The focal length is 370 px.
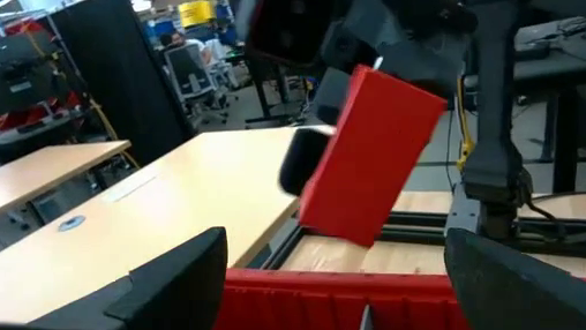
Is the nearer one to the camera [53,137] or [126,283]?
[126,283]

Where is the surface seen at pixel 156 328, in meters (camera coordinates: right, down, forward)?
(-0.024, 0.029, 0.066)

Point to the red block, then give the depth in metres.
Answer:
[370,151], 0.124 metres

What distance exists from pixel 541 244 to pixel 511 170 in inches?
5.23

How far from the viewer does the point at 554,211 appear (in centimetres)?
63.4

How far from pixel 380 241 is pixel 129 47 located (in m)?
3.04

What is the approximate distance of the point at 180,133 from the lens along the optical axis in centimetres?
323.6

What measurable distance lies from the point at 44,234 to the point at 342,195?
114.6cm

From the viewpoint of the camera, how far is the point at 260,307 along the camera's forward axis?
0.37 meters

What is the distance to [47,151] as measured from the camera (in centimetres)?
203.3

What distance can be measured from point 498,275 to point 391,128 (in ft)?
0.19

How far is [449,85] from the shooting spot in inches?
5.31

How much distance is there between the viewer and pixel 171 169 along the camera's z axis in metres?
1.27

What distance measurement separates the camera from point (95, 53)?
3.14 m

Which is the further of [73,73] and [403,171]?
[73,73]

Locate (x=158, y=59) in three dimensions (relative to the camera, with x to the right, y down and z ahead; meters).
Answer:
(-1.135, -0.891, 3.216)

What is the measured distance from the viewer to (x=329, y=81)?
0.648ft

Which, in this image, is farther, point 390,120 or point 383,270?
point 383,270
